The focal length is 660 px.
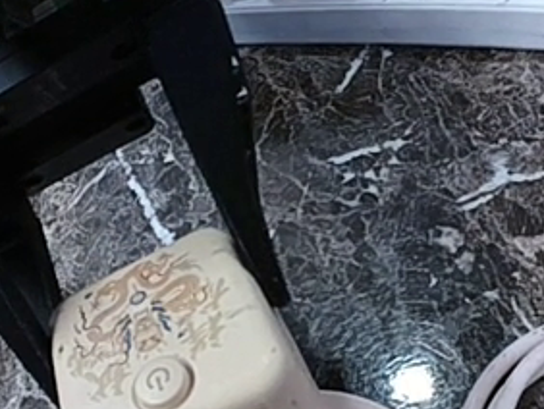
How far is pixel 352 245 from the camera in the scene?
29.1cm

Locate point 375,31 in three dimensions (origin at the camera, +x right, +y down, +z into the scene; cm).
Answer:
(6.0, -10.1, 37.5)

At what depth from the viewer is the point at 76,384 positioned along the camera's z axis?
147 mm

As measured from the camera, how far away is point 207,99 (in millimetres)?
158

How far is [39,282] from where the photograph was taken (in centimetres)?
18.8

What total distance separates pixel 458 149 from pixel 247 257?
0.594 feet

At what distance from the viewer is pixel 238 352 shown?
14.0 cm

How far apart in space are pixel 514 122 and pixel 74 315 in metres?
0.236

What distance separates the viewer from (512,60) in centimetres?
34.2

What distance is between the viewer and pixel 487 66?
0.344 metres

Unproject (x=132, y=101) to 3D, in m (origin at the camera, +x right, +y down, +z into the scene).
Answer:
(-0.044, -0.032, 0.204)

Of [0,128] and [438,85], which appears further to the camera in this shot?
[438,85]

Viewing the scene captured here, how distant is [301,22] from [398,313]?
0.205 metres

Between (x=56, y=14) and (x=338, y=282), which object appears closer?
(x=56, y=14)

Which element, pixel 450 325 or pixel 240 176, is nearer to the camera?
pixel 240 176

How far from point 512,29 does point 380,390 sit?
20.9 cm

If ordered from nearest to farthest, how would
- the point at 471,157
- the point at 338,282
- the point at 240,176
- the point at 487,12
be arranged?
the point at 240,176 < the point at 338,282 < the point at 471,157 < the point at 487,12

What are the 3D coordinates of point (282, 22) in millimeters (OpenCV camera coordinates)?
(6, -112, 398)

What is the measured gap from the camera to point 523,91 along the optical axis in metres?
0.323

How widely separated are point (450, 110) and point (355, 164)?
0.058 meters

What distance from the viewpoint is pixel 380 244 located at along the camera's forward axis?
0.285 m

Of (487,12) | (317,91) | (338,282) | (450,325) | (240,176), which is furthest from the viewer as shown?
(317,91)

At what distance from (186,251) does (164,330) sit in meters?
0.023
